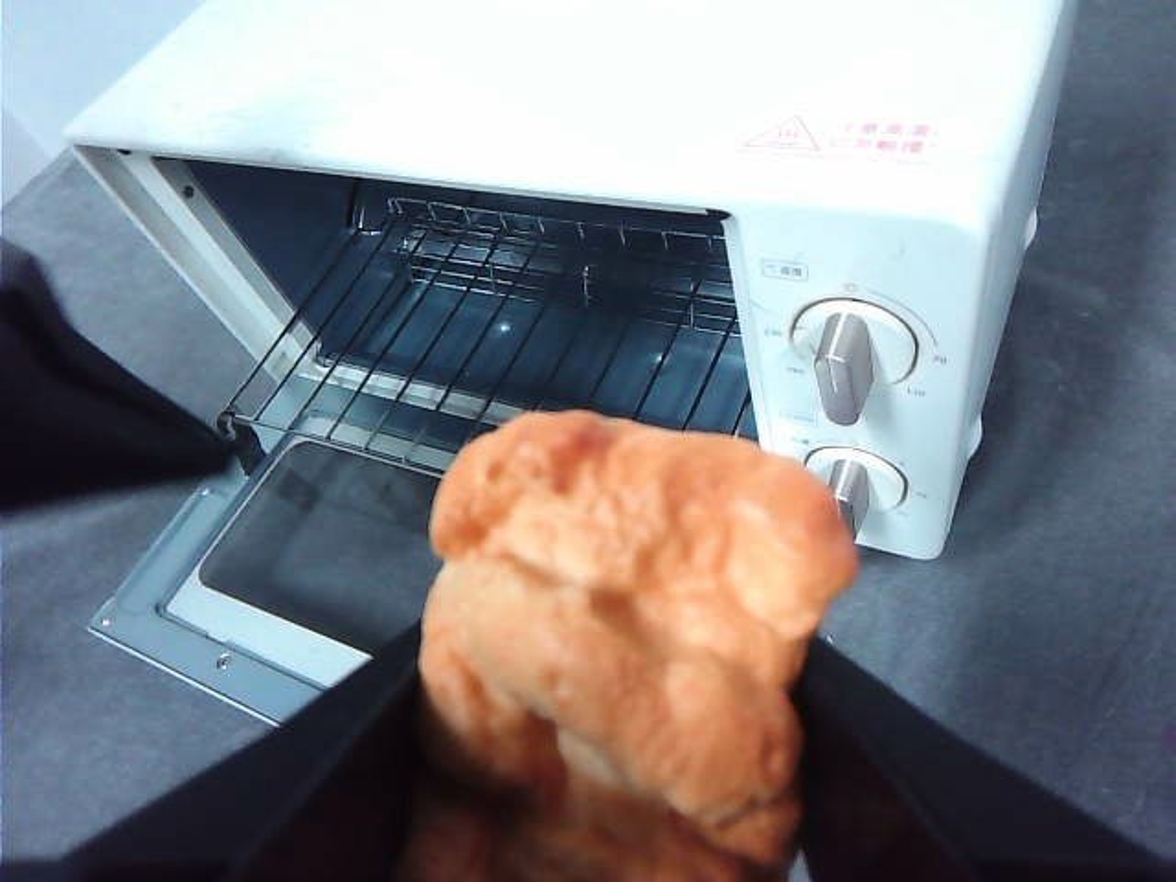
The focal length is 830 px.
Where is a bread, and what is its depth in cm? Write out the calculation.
Location: (625, 634)
Edge pixels: (422, 640), (797, 672)
Size in the image = √((797 − 422)² + (672 − 640)²) = 376 px
True size ≈ 4.5 cm
Depth = focal length × true size / size in the image = 830 × 4.5 / 376 = 9.9 cm
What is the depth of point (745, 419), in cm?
34.9
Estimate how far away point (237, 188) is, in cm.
38.7
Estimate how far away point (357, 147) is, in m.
0.281
